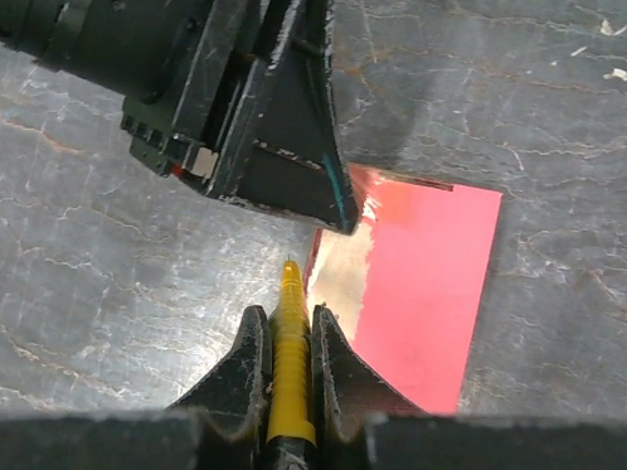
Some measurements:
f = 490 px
the surface at (497, 387) depth estimate: 23.9 cm
the surface at (404, 24) camera range: 27.5 cm
Euclidean the surface at (219, 72)–the surface at (615, 202): 20.0 cm
dist the surface at (90, 372) to the surface at (404, 24): 26.2 cm
the surface at (497, 387) → the surface at (339, 410) length: 19.0 cm
